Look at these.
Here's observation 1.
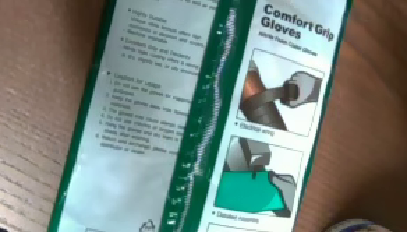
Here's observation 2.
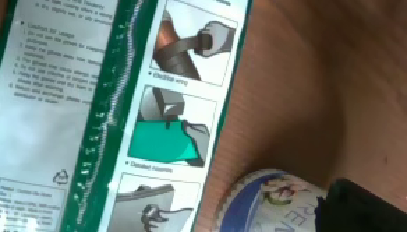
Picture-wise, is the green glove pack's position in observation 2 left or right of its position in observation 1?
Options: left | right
left
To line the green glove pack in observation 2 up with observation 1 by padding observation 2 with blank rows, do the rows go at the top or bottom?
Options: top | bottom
top
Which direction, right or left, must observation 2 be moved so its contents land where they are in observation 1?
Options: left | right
right
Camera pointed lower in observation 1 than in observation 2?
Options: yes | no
no
